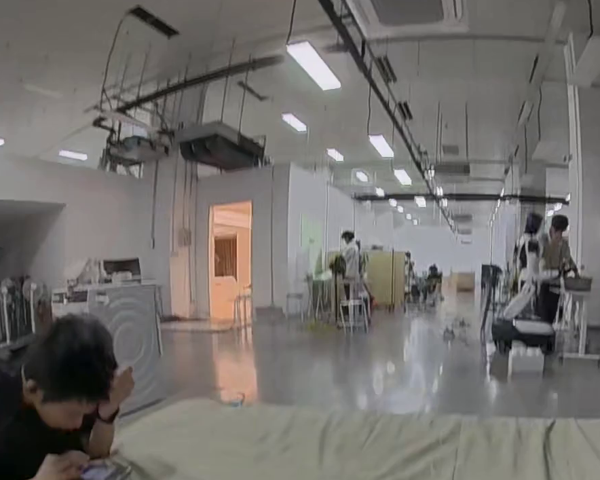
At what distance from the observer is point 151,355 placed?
8.475ft

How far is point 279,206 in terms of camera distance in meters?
7.50

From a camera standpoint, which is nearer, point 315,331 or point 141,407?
point 141,407

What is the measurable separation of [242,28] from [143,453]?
19.198 feet

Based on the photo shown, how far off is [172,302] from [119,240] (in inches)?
63.10

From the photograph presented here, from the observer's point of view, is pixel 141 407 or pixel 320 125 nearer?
pixel 141 407

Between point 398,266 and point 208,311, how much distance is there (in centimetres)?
380.6

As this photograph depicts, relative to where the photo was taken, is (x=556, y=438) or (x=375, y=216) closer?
(x=556, y=438)

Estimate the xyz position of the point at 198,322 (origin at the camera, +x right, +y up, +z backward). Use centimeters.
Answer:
(-189.3, -139.8, -696.7)

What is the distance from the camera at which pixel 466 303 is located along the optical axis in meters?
6.22

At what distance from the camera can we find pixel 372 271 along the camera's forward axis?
7.05 m

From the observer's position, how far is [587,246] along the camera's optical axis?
179.25 inches

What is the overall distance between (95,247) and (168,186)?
6.014 feet

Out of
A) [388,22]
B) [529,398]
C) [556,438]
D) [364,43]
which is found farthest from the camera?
[364,43]

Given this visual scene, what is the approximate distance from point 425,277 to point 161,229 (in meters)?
5.15

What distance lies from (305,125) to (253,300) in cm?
374.7

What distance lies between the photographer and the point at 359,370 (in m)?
3.48

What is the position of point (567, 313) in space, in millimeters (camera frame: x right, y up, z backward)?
(3145, -751, -3760)

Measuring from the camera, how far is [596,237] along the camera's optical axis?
14.763ft

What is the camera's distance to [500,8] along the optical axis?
15.419 feet

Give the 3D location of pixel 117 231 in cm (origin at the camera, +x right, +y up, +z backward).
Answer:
(-354.2, 34.7, -721.2)

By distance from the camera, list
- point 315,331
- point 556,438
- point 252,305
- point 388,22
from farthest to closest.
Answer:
point 252,305 → point 315,331 → point 388,22 → point 556,438

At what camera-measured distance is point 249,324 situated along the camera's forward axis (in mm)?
6618
